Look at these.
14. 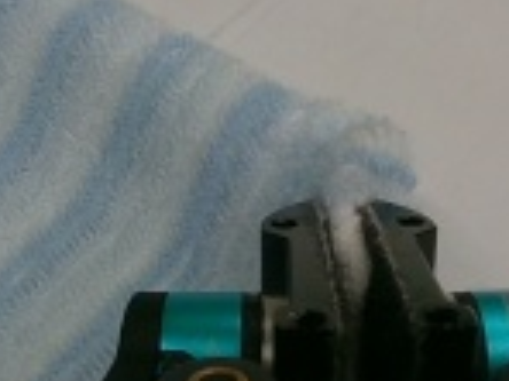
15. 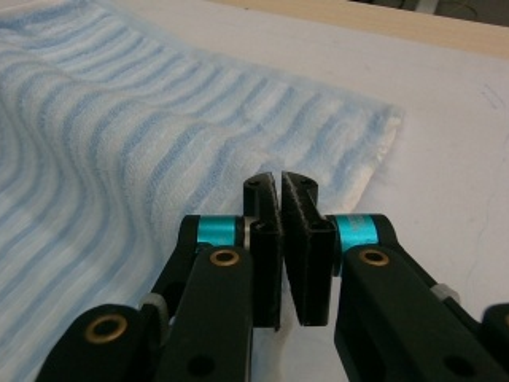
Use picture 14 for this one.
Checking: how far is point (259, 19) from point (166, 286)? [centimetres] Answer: 7.8
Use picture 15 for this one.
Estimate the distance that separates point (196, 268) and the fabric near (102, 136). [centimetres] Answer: 11.9
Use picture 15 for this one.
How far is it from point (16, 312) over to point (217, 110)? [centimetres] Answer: 14.5
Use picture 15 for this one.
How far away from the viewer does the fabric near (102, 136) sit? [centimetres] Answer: 15.9
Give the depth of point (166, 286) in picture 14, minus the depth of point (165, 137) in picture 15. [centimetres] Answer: -2.6
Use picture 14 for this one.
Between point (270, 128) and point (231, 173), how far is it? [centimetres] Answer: 0.9
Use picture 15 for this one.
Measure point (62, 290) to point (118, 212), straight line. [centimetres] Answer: 4.1
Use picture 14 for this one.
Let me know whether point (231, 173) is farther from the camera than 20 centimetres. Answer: nope
